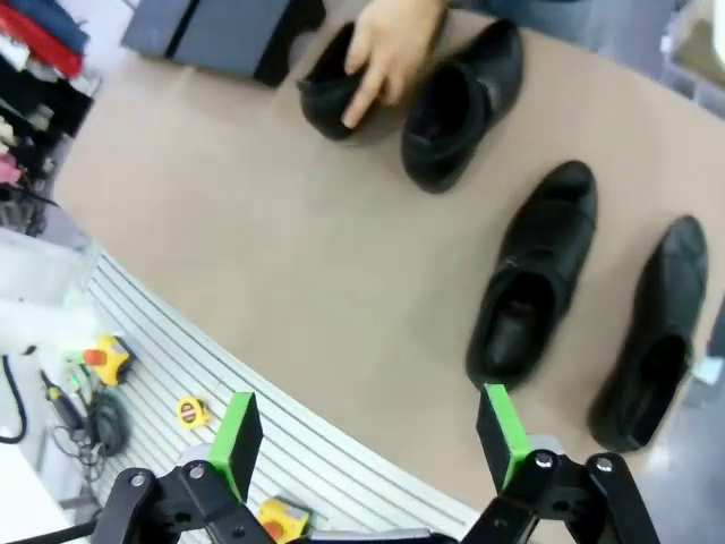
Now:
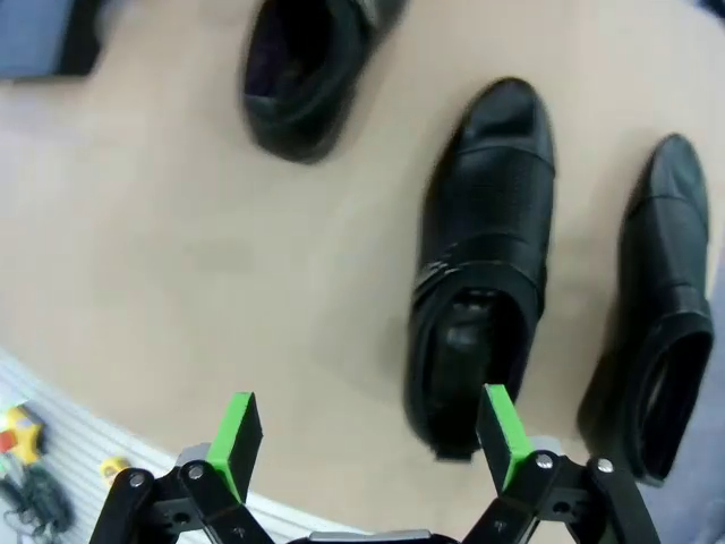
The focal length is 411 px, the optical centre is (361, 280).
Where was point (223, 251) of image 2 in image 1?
[360, 239]
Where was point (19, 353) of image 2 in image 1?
[154, 281]
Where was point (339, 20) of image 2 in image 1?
[473, 103]
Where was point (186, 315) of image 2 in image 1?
[319, 278]
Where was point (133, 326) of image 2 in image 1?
[272, 278]
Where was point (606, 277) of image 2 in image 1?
[623, 311]
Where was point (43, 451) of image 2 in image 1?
[123, 379]
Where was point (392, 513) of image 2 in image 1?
[430, 464]
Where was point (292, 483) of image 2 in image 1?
[361, 421]
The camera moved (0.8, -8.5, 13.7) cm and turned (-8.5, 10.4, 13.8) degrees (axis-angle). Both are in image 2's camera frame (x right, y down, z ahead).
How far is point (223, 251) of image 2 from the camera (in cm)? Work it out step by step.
In image 1: (360, 239)
Lens distortion: small
Without the rotation = (360, 239) rotated by (8.5, -10.4, -13.8) degrees = (266, 186)
Disparity in y = 186 − 251 = -65 px
Pixels from centre = 186 − 280 = -94 px
Depth = (focal length × move down − pixels from centre × move ahead) / disparity = (411 × (-8.5) − (-94) × 13.7) / (-65) = (-3493.5 − (-1287.8)) / (-65) = -2205.7 / (-65) = 33.9 cm
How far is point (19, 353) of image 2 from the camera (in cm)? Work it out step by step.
In image 1: (154, 281)
Lens distortion: too large to triangulate
Depth by eye ≈ 39.0 cm
